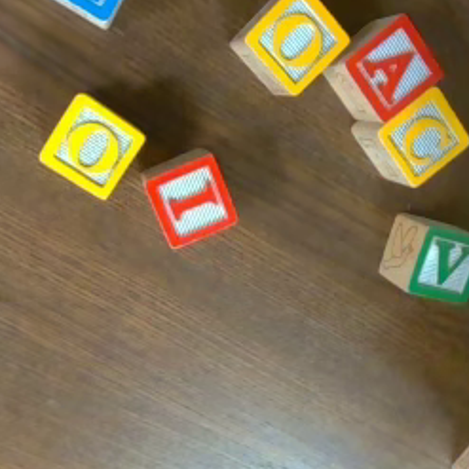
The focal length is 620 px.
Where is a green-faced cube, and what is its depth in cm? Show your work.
Pixel: (433, 259)
Edge pixels: (421, 294), (445, 224)
Size in pixels = sqrt((445 - 421)**2 + (294 - 224)**2) = 74 px
Actual size ~ 3.1 cm
Distance = focal length * actual size / size in pixels = 620 * 3.1 / 74 = 26.0 cm
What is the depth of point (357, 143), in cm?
27.6
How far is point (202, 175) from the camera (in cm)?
24.3
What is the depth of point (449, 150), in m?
0.25
